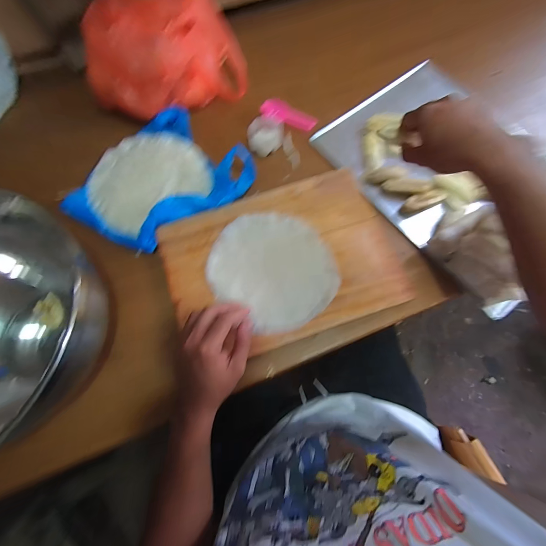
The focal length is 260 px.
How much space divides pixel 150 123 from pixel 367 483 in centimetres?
67.0

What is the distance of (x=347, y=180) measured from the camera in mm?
461

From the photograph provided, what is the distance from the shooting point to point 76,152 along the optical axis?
54.3 centimetres

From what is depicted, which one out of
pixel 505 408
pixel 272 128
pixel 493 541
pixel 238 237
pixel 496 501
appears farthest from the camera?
pixel 505 408

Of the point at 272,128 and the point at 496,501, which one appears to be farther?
the point at 272,128

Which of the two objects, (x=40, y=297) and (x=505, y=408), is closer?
(x=40, y=297)

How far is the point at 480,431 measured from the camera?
1.003 m

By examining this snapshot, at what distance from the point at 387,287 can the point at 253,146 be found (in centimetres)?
34.7

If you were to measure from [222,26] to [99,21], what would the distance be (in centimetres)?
20.9

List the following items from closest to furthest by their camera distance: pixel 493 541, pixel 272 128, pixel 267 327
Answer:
pixel 493 541
pixel 267 327
pixel 272 128

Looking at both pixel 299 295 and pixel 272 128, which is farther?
pixel 272 128

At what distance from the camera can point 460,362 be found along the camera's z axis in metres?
1.094

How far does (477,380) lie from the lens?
107.0cm

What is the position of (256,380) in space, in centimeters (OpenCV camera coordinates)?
(-2.4, 15.9, 38.9)

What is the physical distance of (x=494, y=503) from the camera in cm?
23.2

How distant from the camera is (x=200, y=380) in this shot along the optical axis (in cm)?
31.7

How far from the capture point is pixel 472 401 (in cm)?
104.3

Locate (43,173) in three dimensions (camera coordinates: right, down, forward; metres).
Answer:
(-0.424, -0.184, 0.487)

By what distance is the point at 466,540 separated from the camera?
0.200 meters

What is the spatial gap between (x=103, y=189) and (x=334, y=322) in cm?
46.9

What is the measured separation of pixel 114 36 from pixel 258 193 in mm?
320

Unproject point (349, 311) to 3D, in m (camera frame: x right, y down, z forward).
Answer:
(0.115, 0.059, 0.399)

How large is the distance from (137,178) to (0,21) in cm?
44.2
